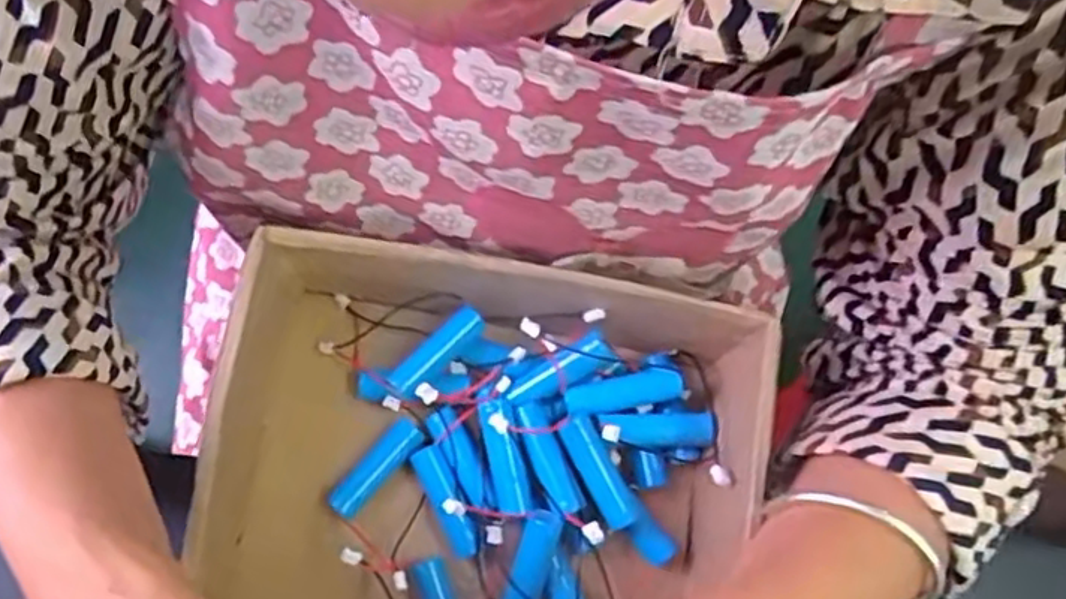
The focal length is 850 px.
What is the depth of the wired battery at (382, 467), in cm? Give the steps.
Edges: (417, 424), (333, 511)
True span ≈ 5.3 cm
Span in pixels = √((417 - 333)² + (511 - 424)²) = 121 px
Depth = focal length × true span / span in pixels = 850 × 5.3 / 121 = 37.2 cm
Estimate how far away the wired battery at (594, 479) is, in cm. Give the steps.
Edges: (567, 416), (630, 527)
True span ≈ 5.2 cm
Span in pixels = √((630 - 567)² + (527 - 416)²) = 128 px
Depth = focal length × true span / span in pixels = 850 × 5.2 / 128 = 34.5 cm
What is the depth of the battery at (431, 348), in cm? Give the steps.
Edges: (392, 392), (479, 312)
True span ≈ 5.1 cm
Span in pixels = √((479 - 392)² + (392 - 312)²) = 118 px
Depth = focal length × true span / span in pixels = 850 × 5.1 / 118 = 36.7 cm
